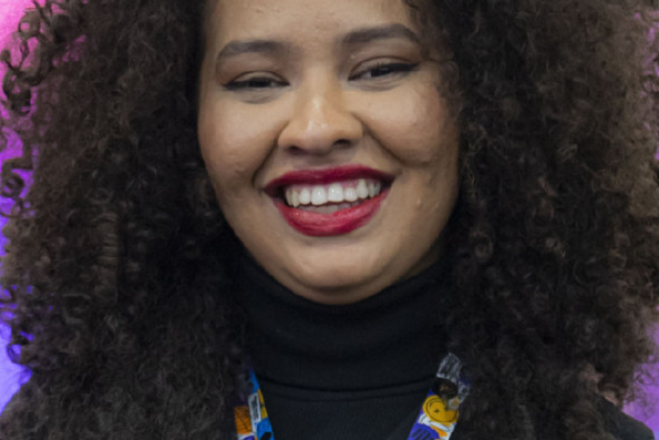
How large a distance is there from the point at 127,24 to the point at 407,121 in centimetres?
43

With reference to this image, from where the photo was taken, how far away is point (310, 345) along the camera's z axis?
160 cm

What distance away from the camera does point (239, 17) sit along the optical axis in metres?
1.56

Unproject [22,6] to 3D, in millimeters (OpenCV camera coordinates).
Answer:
(-458, -319, 1903)

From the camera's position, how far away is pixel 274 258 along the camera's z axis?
155cm

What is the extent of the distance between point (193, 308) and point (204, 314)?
0.8 inches

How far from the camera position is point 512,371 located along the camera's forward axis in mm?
1621

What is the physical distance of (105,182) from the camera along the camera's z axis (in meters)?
1.71

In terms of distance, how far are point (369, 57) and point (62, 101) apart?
0.46 meters

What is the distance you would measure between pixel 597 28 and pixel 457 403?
20.7 inches

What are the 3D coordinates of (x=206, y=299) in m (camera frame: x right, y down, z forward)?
(-0.16, 0.11, 1.70)

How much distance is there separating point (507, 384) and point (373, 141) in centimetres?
36

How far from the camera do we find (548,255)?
1.64m

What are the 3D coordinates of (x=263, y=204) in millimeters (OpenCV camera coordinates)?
(-81, -19, 1546)

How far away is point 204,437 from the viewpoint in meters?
1.60

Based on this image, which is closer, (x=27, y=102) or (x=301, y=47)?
(x=301, y=47)

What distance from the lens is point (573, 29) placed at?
5.40 feet

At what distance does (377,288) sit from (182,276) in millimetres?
310

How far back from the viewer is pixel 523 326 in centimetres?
164
